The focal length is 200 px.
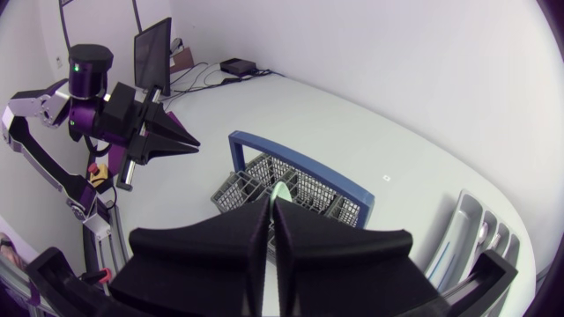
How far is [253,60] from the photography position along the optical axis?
1.127m

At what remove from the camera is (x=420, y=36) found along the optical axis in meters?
0.399

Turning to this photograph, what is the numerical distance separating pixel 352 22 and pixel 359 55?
0.402 feet

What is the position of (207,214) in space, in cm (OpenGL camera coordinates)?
(-15.0, -14.9, -41.8)

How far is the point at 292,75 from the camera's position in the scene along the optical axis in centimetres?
94.4

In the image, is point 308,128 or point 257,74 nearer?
point 308,128

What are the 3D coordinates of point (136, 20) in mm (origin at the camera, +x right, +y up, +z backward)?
(-1642, 1524, -1593)

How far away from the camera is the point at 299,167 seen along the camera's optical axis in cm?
21.3

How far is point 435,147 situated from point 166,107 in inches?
44.78

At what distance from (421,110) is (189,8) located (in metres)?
1.981

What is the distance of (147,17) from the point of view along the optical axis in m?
1.665

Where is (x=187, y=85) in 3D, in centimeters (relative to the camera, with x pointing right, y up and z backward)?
(-51.0, 36.8, -106.3)

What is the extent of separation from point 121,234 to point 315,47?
927mm

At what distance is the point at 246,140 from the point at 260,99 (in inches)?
23.18

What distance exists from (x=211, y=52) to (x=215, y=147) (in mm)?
1312

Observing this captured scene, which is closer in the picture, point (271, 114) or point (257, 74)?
point (271, 114)

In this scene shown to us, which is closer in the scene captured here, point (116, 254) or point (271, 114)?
point (116, 254)

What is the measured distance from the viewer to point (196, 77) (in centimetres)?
114.8

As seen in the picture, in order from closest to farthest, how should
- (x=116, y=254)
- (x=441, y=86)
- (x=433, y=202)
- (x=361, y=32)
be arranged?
(x=116, y=254)
(x=433, y=202)
(x=441, y=86)
(x=361, y=32)

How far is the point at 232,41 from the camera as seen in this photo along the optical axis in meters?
1.206

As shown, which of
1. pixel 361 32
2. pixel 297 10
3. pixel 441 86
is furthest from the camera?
pixel 297 10

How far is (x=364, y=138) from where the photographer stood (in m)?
0.565

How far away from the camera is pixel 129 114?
0.673 ft
